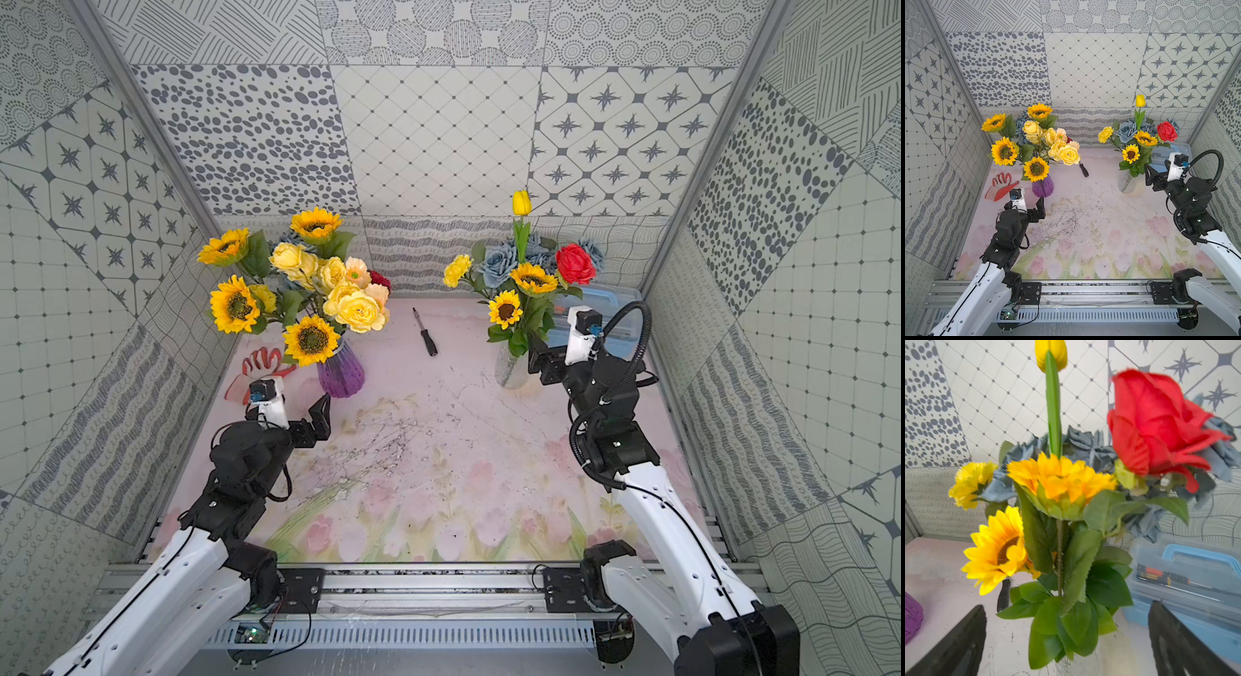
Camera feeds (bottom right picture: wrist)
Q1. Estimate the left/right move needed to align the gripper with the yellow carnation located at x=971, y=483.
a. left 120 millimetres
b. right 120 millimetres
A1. a. left 120 millimetres

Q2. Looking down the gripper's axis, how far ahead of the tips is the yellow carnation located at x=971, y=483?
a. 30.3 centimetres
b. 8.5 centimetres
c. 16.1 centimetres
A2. c. 16.1 centimetres

